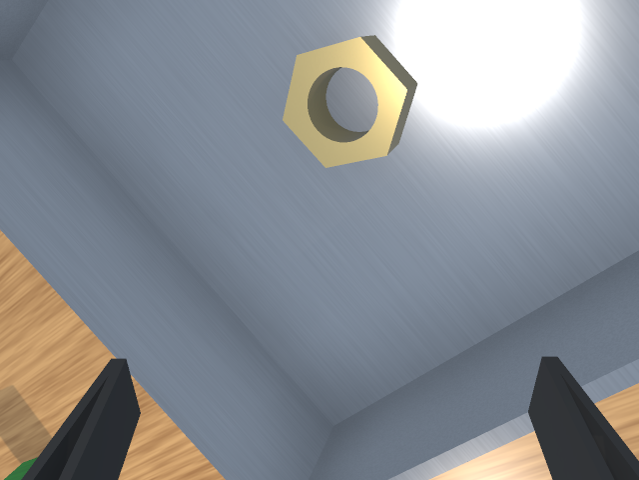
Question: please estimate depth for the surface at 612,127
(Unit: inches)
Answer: Close to 7.2 in.

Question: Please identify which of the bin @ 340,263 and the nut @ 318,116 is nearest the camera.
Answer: The nut, it seems.

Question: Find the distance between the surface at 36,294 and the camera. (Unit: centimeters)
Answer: It's roughly 29.9 cm from the lens.

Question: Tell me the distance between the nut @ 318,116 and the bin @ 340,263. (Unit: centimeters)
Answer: I'd say 6.2 cm.

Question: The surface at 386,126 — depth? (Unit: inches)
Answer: Roughly 7.3 in from the viewpoint.

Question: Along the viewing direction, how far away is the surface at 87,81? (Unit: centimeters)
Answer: Depth: 24.0 cm.

